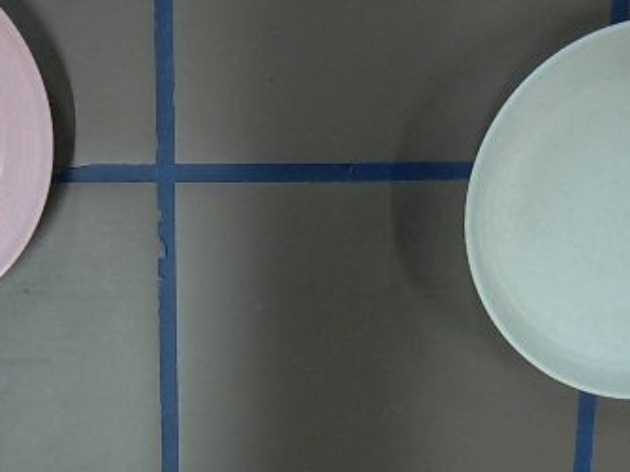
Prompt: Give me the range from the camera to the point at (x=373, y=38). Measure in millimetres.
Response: 477 millimetres

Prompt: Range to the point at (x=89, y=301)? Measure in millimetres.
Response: 481 millimetres

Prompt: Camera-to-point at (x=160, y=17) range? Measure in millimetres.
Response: 466 millimetres

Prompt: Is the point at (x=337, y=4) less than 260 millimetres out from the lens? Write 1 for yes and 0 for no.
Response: 0

